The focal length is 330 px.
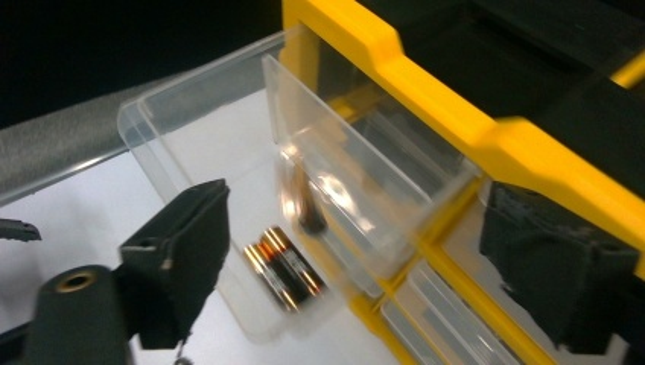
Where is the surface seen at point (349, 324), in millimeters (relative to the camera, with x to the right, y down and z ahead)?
(31, 162, 374)

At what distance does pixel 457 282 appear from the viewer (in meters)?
0.187

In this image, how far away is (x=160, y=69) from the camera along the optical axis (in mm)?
1239

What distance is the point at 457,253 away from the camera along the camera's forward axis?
18.3cm

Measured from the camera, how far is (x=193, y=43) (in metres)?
1.220

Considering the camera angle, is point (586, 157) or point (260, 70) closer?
point (586, 157)

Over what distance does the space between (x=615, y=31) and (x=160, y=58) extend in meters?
1.330

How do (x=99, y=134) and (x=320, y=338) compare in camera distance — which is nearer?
(x=320, y=338)

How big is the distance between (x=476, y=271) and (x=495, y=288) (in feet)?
0.039

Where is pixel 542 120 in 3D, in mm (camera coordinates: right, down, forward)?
(80, -22, 119)

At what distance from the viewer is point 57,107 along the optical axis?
1.152 metres

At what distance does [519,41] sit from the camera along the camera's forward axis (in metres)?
0.158

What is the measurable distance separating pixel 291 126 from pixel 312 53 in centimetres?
4.6

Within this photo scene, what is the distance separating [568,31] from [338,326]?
0.334 metres

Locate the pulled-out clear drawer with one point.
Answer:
(227, 130)

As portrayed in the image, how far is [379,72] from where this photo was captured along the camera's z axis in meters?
0.146

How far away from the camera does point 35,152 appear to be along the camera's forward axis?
45.35 inches

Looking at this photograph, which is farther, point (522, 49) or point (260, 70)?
point (260, 70)
